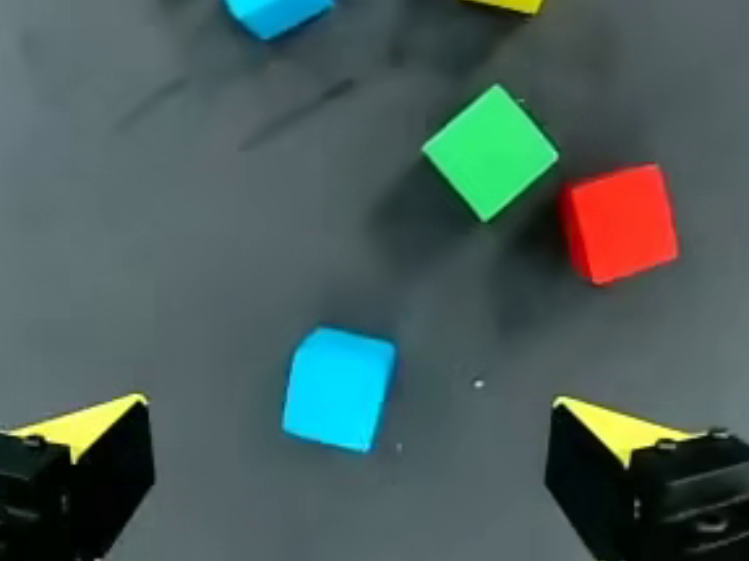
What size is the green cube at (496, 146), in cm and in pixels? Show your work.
Physical span ≈ 3.2 cm
Edges: (451, 186), (530, 118)
Span in pixels = √((530 − 451)² + (186 − 118)²) = 104 px
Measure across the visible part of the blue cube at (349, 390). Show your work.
Physical span ≈ 3.0 cm
Edges: (291, 376), (382, 399)
Span in pixels = √((382 − 291)² + (399 − 376)²) = 94 px
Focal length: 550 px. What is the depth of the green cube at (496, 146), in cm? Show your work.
Distance = focal length × physical span ÷ span in pixels = 550 × 3.2 ÷ 104 = 16.9 cm
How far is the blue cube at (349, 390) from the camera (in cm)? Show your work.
Distance = focal length × physical span ÷ span in pixels = 550 × 3.0 ÷ 94 = 17.6 cm
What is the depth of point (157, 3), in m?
0.208
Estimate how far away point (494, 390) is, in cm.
18.8
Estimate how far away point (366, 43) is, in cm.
19.3
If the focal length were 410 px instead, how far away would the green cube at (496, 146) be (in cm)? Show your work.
Distance = focal length × physical span ÷ span in pixels = 410 × 3.2 ÷ 104 = 12.6 cm
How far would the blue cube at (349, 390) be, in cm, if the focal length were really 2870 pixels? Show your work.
Distance = focal length × physical span ÷ span in pixels = 2870 × 3.0 ÷ 94 = 91.6 cm
